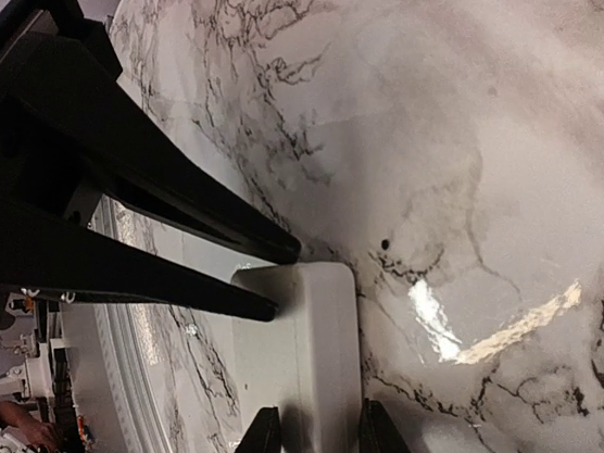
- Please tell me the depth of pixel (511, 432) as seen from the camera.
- From the lens, pixel (511, 432) is about 6.7 centimeters away.
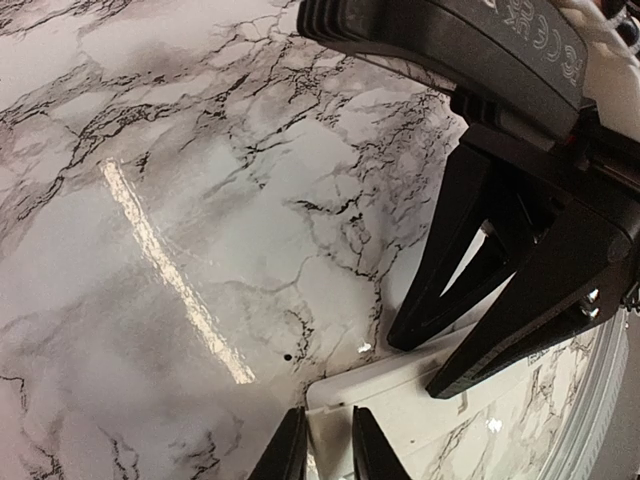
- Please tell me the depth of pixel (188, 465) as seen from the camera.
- From the lens, pixel (188, 465) is about 8.9 centimeters away.
